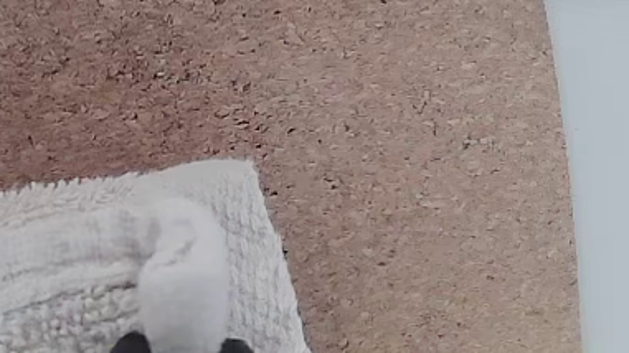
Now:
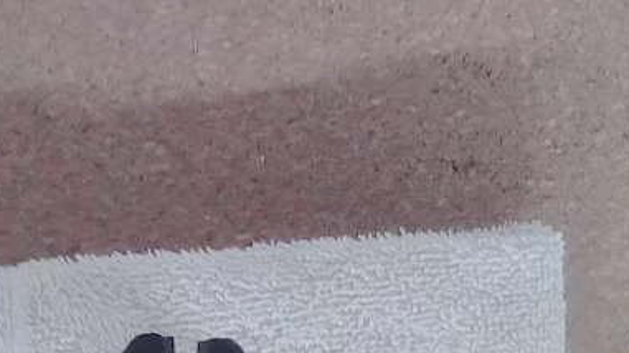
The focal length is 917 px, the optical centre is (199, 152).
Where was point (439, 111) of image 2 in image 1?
out of view
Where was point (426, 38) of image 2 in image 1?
out of view
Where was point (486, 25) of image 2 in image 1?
out of view
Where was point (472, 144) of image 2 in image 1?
out of view
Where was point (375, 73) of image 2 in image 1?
out of view
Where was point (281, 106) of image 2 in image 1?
out of view
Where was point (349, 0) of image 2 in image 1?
out of view
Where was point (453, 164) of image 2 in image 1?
out of view
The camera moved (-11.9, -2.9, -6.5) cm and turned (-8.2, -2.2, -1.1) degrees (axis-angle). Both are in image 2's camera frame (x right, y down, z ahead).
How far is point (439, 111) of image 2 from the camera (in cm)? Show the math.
In image 1: out of view, so can't triangulate
Depth by eye ≈ 20.9 cm
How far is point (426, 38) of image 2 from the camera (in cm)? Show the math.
In image 1: out of view, so can't triangulate
Depth by eye ≈ 20.7 cm
